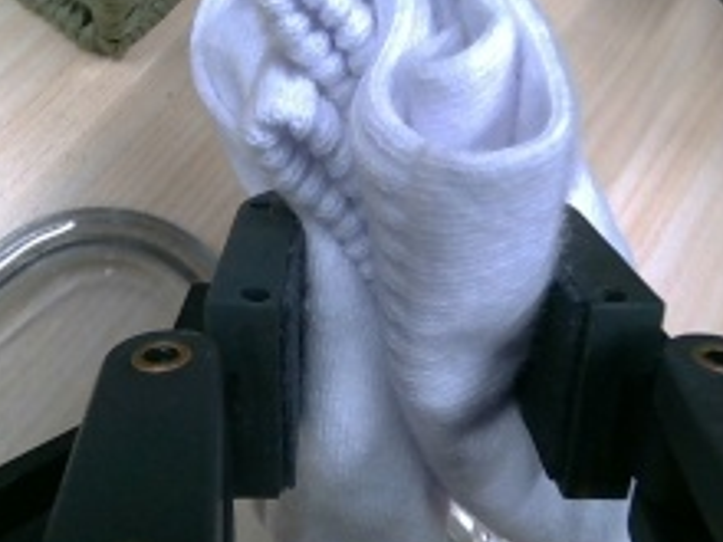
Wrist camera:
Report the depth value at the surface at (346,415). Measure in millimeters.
around 92 millimeters
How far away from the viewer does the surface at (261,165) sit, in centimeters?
around 9.3 centimeters
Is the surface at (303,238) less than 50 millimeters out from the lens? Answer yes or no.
no
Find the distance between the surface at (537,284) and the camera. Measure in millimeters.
around 86 millimeters
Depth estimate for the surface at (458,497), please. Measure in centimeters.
around 9.6 centimeters
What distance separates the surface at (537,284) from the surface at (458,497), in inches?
around 1.3 inches
